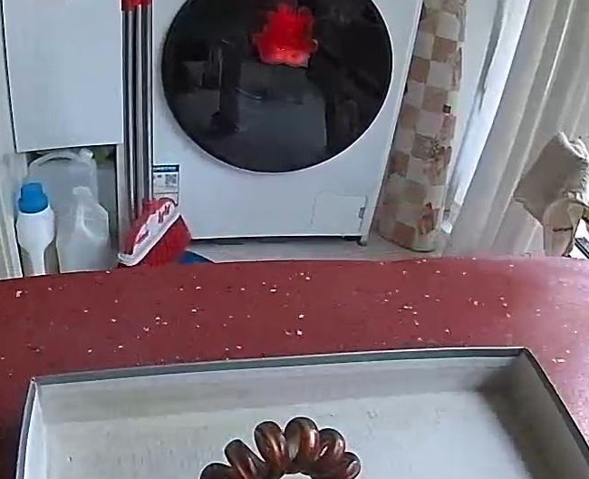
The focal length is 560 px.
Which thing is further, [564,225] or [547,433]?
[564,225]

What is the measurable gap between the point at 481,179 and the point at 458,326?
103.4cm

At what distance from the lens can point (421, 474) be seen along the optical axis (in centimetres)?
27.3

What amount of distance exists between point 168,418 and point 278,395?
2.38 inches

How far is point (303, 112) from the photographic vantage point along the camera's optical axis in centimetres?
123.8

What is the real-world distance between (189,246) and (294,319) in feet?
3.275

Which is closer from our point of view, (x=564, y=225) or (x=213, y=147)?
(x=564, y=225)

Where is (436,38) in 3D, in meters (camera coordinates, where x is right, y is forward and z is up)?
(0.352, 1.286, 0.505)

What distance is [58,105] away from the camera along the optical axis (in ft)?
3.600

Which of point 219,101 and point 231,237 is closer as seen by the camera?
point 219,101

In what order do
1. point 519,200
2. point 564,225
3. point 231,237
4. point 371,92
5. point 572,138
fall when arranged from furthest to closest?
point 231,237 → point 371,92 → point 572,138 → point 519,200 → point 564,225

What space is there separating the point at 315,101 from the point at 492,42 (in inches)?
24.99

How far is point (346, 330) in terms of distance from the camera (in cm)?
36.8

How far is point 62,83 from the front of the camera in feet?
3.523

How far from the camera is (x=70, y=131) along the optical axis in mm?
1138

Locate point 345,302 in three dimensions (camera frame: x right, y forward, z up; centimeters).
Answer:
(3.6, 39.4, -4.4)

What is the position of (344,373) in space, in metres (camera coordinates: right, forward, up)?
(0.028, 0.298, -0.072)

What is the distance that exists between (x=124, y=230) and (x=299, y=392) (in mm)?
883

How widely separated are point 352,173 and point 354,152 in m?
0.057

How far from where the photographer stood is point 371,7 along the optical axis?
1144 mm

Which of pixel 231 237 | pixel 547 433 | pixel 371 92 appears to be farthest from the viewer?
pixel 231 237

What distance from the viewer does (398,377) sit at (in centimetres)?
31.1

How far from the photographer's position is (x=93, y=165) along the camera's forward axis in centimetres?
116.8
